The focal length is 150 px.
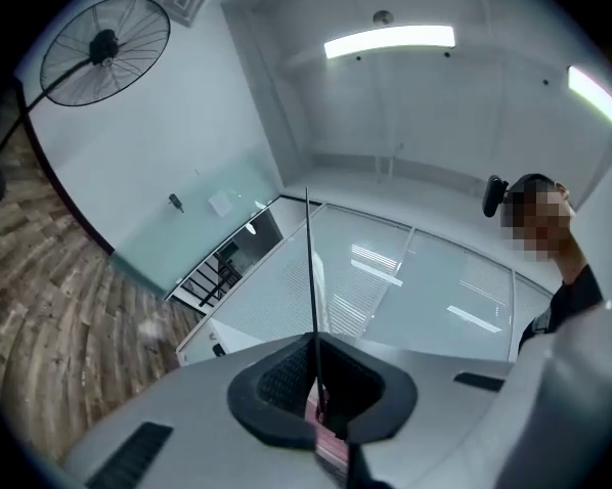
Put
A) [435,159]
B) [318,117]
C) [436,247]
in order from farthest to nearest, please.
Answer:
[318,117]
[435,159]
[436,247]

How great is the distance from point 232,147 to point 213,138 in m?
0.270

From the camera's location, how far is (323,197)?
2011 millimetres

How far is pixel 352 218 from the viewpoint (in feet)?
5.468

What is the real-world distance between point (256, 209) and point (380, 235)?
1743 millimetres

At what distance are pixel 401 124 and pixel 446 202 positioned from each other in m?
1.102

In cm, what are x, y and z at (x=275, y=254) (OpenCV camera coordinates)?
(-30.8, 9.8, 155.4)

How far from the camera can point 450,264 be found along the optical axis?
974 millimetres

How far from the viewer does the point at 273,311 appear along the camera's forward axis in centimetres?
112.3

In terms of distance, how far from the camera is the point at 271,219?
2894 mm

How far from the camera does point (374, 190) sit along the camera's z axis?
1871 millimetres

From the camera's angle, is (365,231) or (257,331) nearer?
(257,331)

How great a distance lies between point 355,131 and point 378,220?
1459 mm

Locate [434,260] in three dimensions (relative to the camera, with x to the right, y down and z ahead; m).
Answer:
(1.071, 0.120, 1.053)

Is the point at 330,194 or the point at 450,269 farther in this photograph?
the point at 330,194

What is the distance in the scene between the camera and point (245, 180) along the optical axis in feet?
6.479

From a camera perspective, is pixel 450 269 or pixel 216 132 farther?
pixel 216 132

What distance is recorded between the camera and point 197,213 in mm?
1624

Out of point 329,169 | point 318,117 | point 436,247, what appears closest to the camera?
point 436,247

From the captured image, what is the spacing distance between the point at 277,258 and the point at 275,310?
1.754 feet

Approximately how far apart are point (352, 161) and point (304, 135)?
1.001m

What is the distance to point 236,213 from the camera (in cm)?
202.9

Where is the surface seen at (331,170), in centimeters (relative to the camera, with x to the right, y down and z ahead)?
(44.1, -134.3, 262.8)
